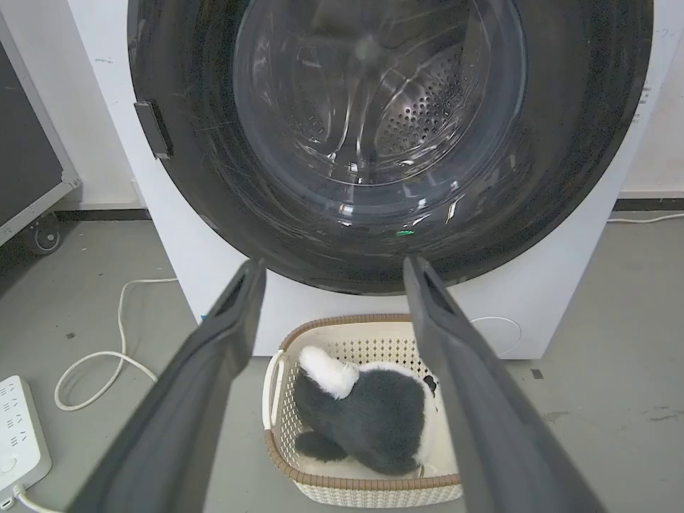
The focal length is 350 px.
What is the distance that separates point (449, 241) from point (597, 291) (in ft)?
1.896

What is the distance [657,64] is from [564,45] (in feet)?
0.388

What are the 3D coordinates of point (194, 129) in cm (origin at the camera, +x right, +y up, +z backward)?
(-16.2, 13.9, -37.4)

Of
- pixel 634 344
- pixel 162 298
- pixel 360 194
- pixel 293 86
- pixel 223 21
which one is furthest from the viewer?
pixel 162 298

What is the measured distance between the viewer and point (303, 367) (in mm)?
514

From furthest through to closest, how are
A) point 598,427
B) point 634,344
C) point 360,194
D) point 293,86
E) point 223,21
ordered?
point 634,344
point 598,427
point 360,194
point 293,86
point 223,21

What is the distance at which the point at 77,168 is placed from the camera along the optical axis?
3.434ft

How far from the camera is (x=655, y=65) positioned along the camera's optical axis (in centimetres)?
32.2

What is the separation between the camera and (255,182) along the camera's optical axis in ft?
1.376

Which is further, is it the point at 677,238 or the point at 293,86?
the point at 677,238

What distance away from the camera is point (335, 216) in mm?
466

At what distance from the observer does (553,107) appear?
325 mm

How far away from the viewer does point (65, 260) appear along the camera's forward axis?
1.011 metres

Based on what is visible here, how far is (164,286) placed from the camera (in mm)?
881

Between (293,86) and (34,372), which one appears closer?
(293,86)

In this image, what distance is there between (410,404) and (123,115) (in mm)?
506

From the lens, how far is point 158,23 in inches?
12.18

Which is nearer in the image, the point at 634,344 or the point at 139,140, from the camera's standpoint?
the point at 139,140

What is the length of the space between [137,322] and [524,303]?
2.595ft

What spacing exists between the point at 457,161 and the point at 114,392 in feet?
2.361

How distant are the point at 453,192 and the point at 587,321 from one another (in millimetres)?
516

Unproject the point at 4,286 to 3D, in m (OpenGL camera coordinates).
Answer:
(-0.935, -0.083, -0.933)

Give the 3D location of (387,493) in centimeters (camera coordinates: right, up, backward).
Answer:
(5.1, -26.4, -38.6)
